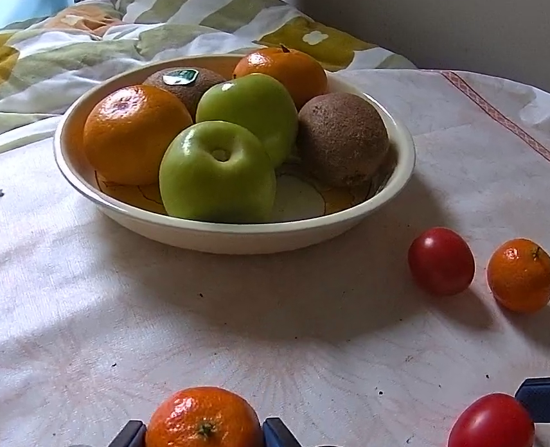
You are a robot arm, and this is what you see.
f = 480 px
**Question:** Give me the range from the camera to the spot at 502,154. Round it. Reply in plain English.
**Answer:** About 35 cm from the camera.

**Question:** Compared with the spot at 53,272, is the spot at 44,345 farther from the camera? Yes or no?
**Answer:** No.

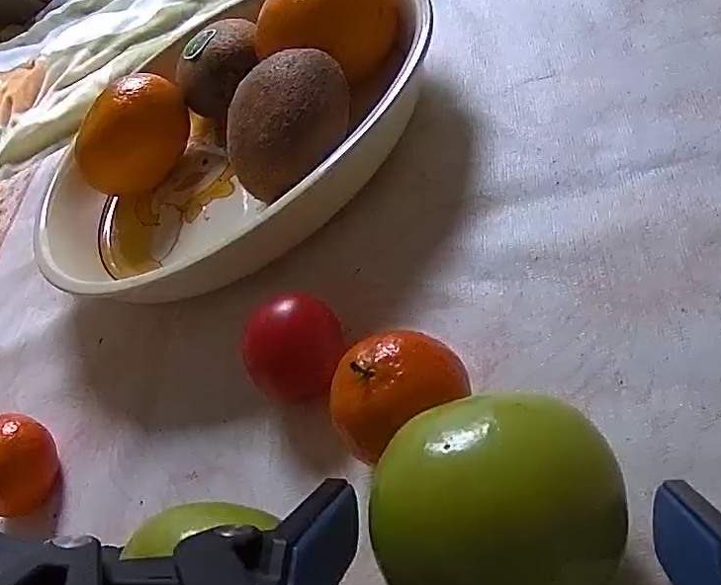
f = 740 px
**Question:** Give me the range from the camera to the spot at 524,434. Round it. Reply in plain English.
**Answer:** About 12 cm from the camera.

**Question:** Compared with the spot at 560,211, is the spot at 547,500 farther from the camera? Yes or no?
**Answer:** No.

